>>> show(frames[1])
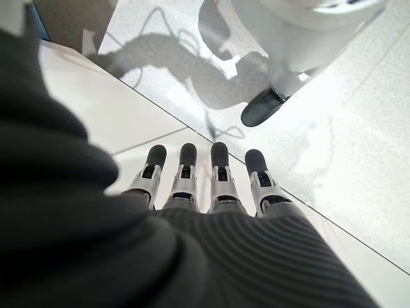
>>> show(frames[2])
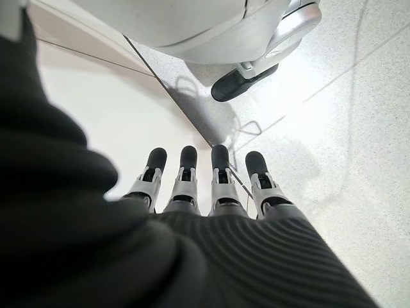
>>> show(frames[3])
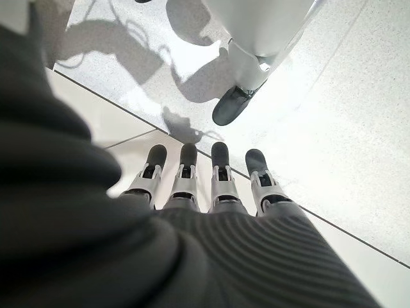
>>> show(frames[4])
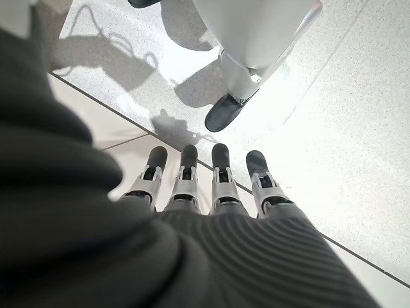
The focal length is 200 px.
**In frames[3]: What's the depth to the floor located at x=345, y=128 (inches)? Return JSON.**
{"value_in": 20.6}

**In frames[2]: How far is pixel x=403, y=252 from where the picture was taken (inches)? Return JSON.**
{"value_in": 19.7}

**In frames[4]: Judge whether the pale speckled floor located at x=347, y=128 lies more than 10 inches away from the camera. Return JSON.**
{"value": true}

